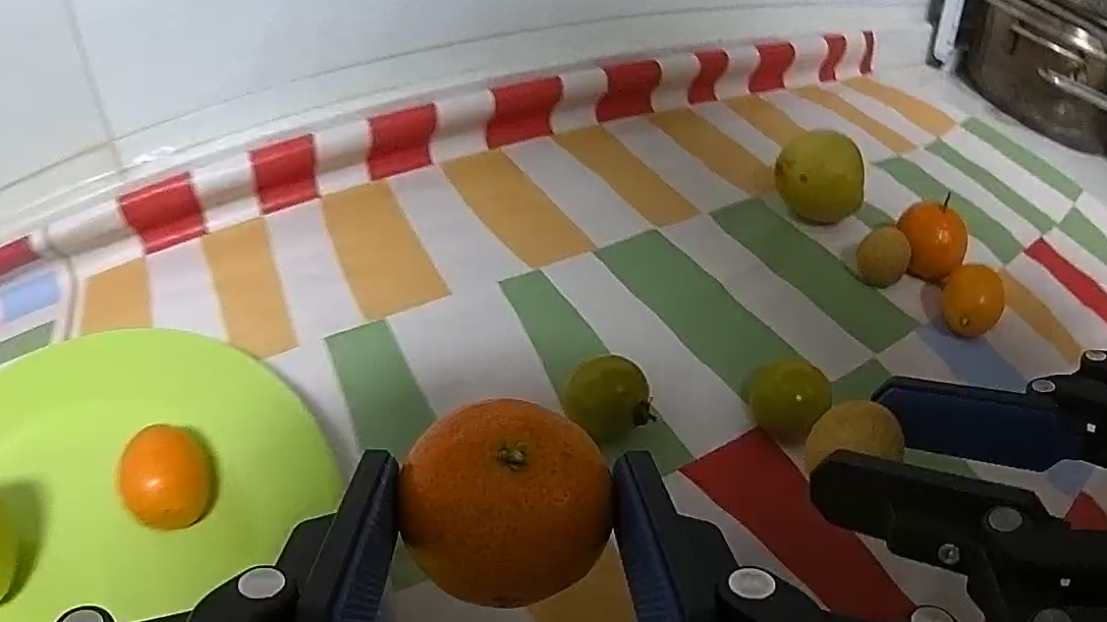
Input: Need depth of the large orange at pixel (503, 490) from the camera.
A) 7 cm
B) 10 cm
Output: B)
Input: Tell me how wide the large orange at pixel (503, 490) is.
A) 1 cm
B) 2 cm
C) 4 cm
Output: C)
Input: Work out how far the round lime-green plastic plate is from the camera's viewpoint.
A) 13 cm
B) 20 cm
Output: B)
